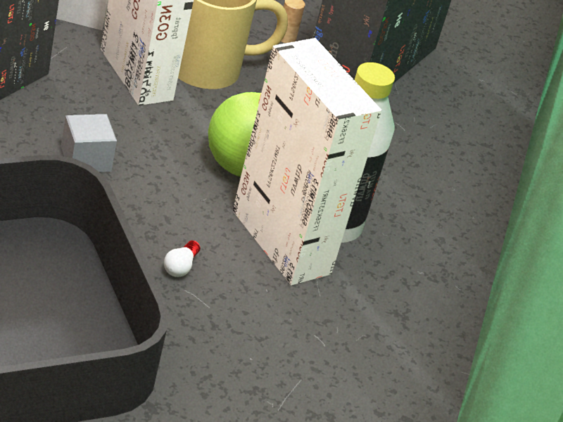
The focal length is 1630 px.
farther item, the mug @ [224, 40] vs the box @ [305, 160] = mug
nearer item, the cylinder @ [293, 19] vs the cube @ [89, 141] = cube
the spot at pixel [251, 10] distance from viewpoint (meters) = 1.5
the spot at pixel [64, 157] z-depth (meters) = 1.3
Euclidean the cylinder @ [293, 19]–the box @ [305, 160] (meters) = 0.3
